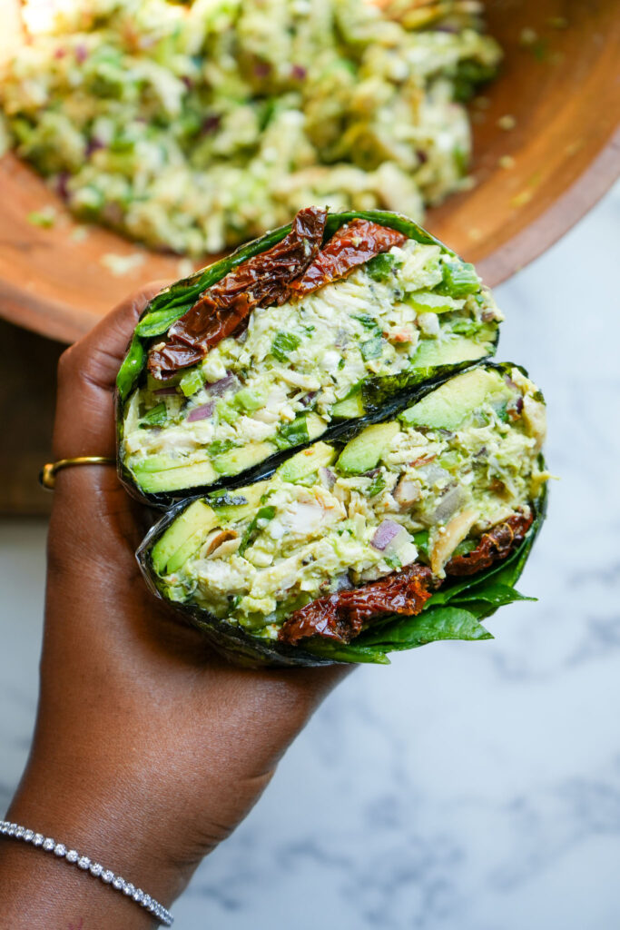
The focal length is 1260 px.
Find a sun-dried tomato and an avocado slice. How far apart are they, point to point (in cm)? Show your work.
Sun-dried tomato: pixel (239, 296), depth ≈ 32.5 cm
Avocado slice: pixel (454, 400), depth ≈ 33.4 cm
Gap across the image ≈ 6.2 cm
Depth gap = 33.4 - 32.5 = 0.9 cm
Total distance = sqrt(gap across the image^2 + depth gap^2) = sqrt(6.2^2 + 0.9^2) = 6.3 cm
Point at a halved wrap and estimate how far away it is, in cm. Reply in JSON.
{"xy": [366, 530], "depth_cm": 32.5}
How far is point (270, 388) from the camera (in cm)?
32.5
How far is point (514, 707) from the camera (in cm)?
48.9
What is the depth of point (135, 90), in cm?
46.2
